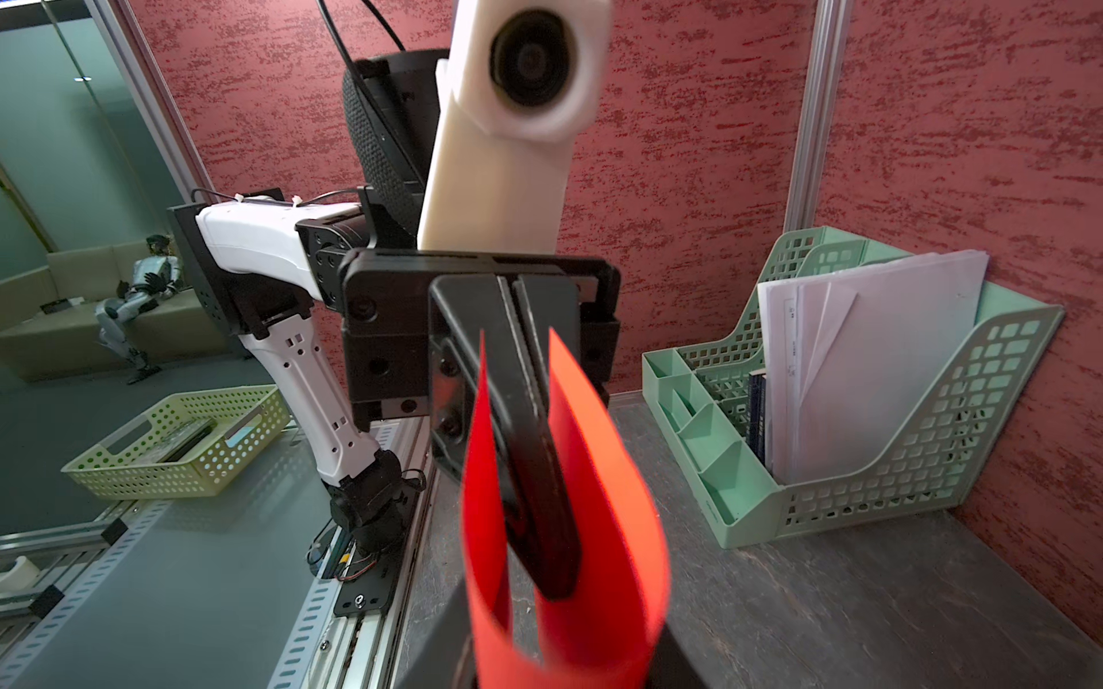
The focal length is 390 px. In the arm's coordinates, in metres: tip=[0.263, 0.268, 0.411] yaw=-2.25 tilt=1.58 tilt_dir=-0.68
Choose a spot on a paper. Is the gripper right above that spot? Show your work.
Paper: at (599, 630)
Going straight down, the gripper lands at: (547, 558)
Gap right in the picture ~ 0.010 m
Gap up in the picture ~ -0.024 m
Picture right, in the arm's axes = (cos(yaw), sin(yaw)) = (cos(-2.25), sin(-2.25)) = (-0.628, -0.778)
Picture up, in the arm's axes = (-sin(yaw), cos(yaw)) = (0.778, -0.628)
Move = gap right * picture right + gap up * picture up = 0.010 * (-0.628, -0.778) + (-0.024) * (0.778, -0.628) = (-0.025, 0.007) m
Goal = tip + move = (0.263, 0.268) + (-0.025, 0.007) = (0.238, 0.275) m
Length of the move = sqrt((-0.025)**2 + 0.007**2) = 0.026 m
Lined up (within 0.02 m)? 0.026 >= 0.02, so no
